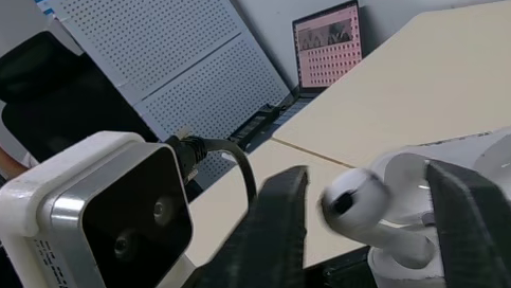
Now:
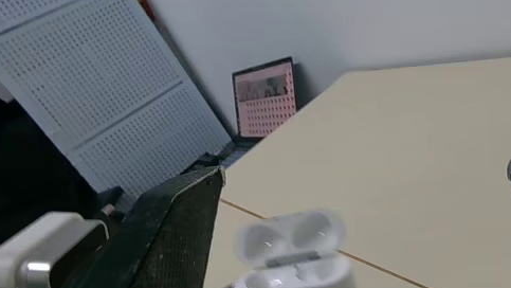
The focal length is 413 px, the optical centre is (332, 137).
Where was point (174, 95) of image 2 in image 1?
[233, 47]
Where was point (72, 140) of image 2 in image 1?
[139, 92]
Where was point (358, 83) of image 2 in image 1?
[433, 23]
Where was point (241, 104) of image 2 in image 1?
[302, 53]
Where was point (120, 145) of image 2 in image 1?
[183, 97]
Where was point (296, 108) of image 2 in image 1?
[362, 54]
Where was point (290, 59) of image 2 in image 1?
[356, 2]
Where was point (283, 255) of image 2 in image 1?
hidden
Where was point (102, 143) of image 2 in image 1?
[166, 95]
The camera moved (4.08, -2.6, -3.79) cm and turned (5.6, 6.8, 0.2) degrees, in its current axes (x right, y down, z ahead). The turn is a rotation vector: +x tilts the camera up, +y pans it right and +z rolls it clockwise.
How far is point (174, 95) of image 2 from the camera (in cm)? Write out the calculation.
In image 1: (233, 47)
Lens distortion: small
Without the rotation = (233, 47) rotated by (-5.6, -6.8, -0.2) degrees = (181, 87)
Parallax in y = 87 - 95 = -8 px, too small to triangulate
Estimated depth ≈ 136.9 cm
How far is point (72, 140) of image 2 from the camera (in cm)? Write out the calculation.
In image 1: (139, 92)
Lens distortion: small
Without the rotation = (139, 92) rotated by (-5.6, -6.8, -0.2) degrees = (77, 132)
Parallax in y = 132 - 140 = -8 px, too small to triangulate
Estimated depth ≈ 121.2 cm
